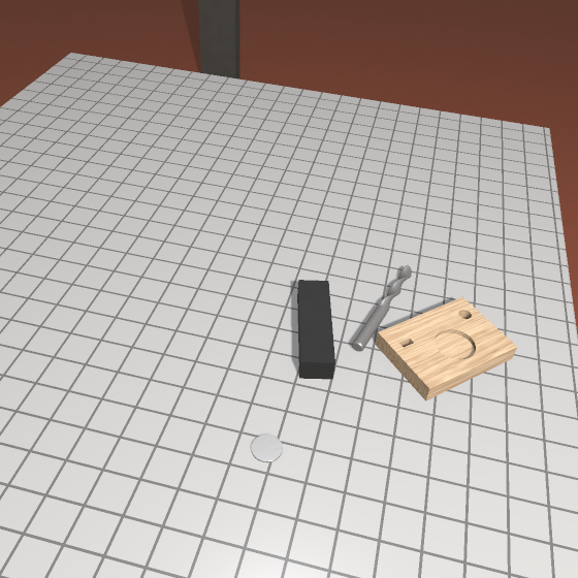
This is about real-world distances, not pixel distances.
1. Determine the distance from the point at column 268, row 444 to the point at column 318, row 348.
Roughly 3.8 inches.
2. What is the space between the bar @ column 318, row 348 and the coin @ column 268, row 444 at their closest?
Roughly 2.6 inches.
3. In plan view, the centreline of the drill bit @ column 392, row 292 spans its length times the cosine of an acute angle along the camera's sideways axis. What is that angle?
Roughly 60°.
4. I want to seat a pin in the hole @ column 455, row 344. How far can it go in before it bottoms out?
Roughly 0.2 inches.
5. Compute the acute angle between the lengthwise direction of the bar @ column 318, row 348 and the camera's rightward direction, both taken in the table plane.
Roughly 90°.
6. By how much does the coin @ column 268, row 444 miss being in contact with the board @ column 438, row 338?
Roughly 5.2 inches.
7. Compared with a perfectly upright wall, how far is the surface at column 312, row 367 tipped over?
Roughly 1°.
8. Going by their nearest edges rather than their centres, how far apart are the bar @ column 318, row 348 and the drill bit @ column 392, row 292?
Roughly 0.8 inches.
